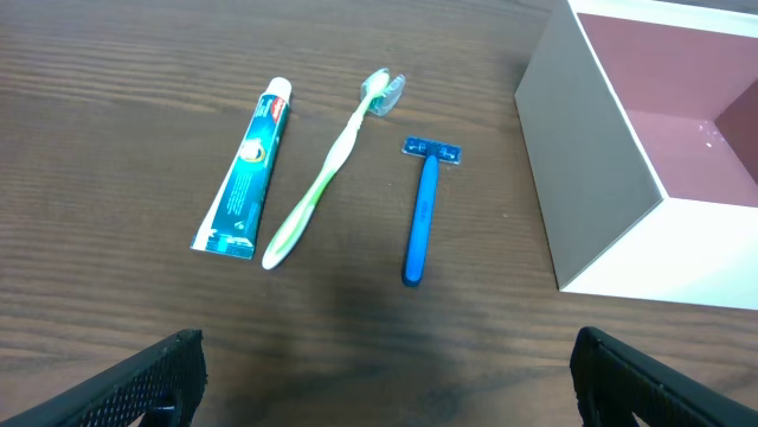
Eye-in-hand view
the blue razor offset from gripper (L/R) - right: 4.2 cm
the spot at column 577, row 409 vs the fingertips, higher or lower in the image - lower
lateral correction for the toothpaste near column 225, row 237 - left
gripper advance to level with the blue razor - 20.0 cm
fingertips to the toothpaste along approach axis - 11.9 cm
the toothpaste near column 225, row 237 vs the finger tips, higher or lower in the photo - higher
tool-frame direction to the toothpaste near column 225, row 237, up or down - down
